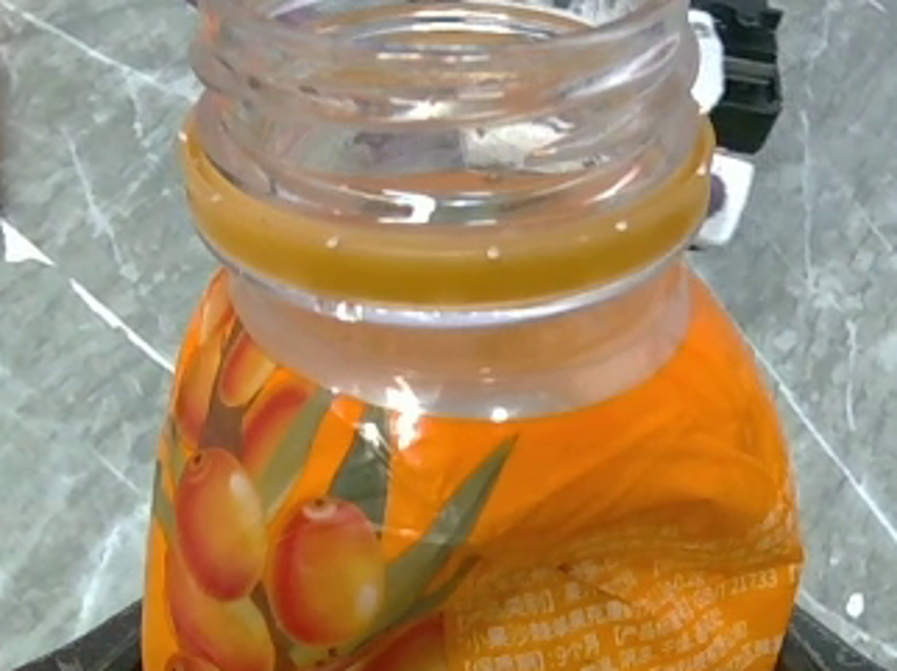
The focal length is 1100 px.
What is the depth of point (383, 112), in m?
0.071
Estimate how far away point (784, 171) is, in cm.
41.9
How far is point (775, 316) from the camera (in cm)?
38.3
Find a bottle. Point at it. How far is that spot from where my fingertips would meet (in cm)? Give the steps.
Where the fingertips would meet: pixel (485, 593), depth ≈ 14.9 cm
Bottle: pixel (472, 541), depth ≈ 8.1 cm
Ahead = object depth − fingertip depth = 8.1 − 14.9 = -6.8 cm
Right of the fingertips ≈ 0.2 cm
Down from the fingertips ≈ -1.2 cm
Distance = √(ahead² + right² + down²) = √((-6.8)² + 0.2² + (-1.2)²) = 6.9 cm
